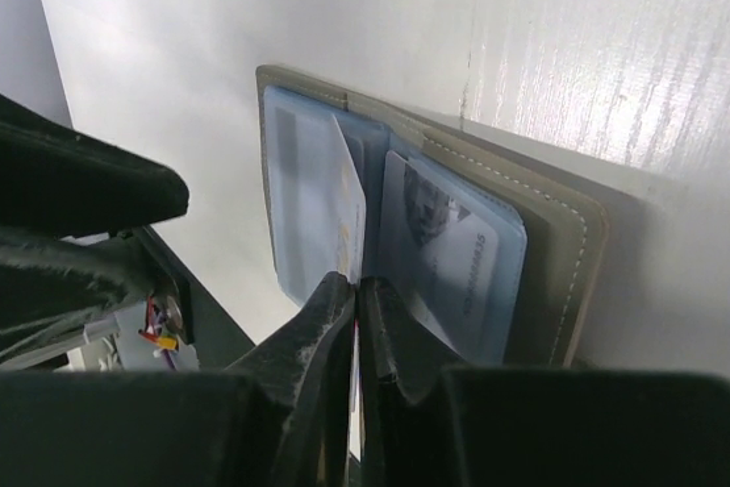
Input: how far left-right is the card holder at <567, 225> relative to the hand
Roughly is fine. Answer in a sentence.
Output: The lateral shift required before the jaws line up with the card holder at <567, 225> is 0.05 meters right.
